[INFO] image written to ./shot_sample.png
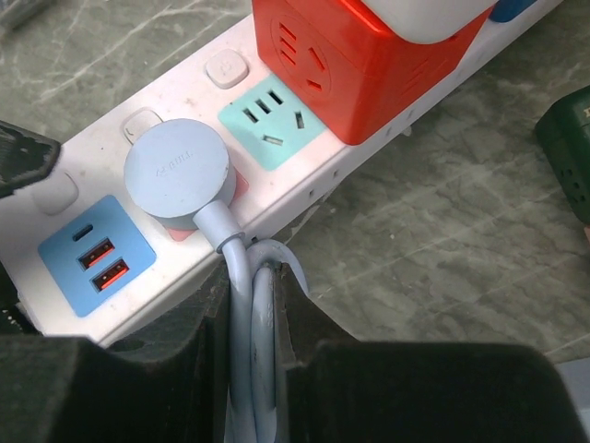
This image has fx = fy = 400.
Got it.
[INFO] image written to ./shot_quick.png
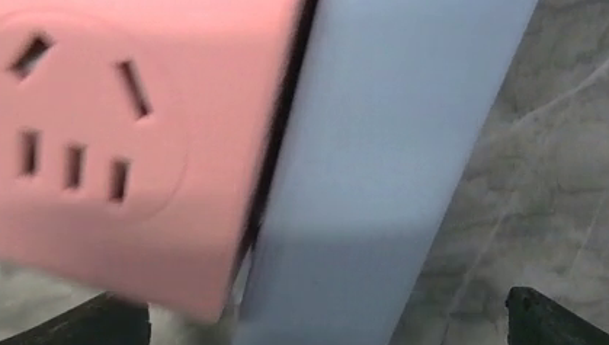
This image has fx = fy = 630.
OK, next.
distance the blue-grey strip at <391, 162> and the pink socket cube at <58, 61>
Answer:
4.7 centimetres
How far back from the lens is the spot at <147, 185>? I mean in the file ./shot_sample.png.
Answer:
12.2 centimetres
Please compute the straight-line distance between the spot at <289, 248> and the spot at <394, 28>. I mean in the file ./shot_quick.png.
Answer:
3.9 centimetres
